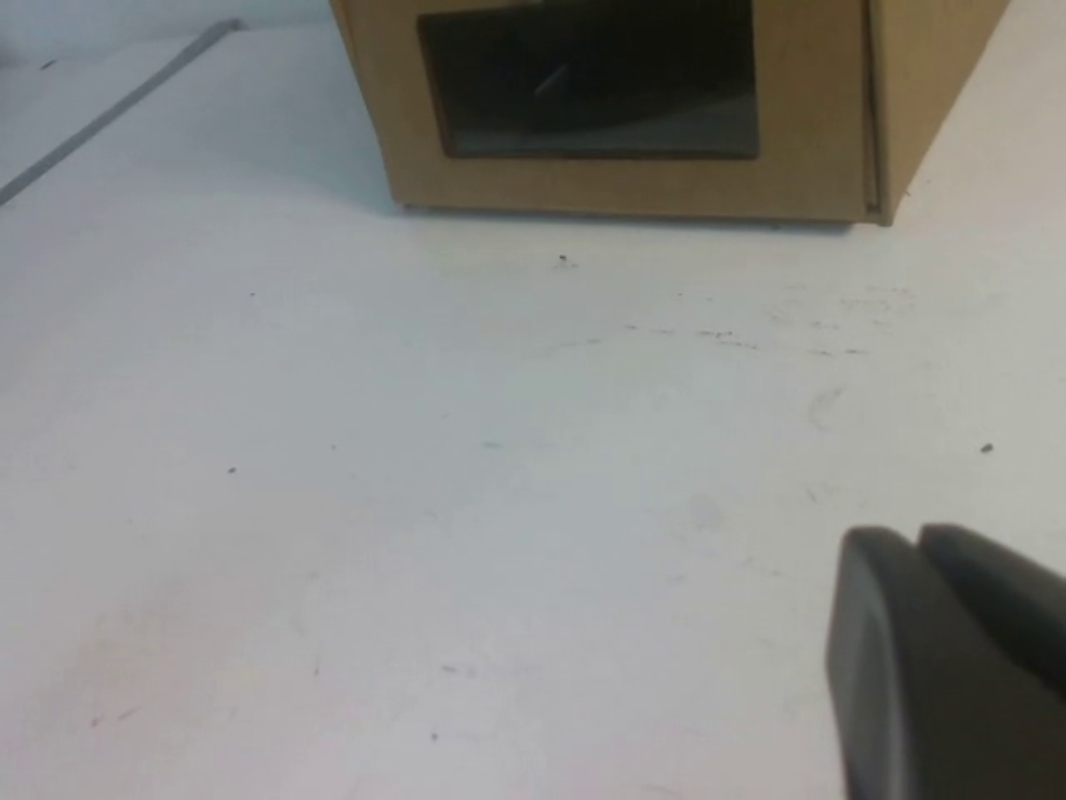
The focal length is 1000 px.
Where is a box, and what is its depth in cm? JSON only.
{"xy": [757, 109], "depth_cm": 42.3}
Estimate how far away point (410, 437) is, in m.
0.406
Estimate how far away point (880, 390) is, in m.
0.357
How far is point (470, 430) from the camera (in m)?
0.401
